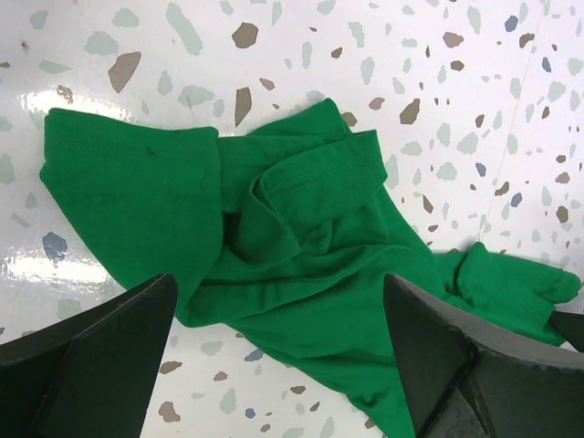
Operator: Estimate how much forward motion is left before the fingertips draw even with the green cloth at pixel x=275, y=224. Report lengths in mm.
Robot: 56
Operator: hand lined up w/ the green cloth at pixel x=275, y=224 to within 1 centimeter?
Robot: No.
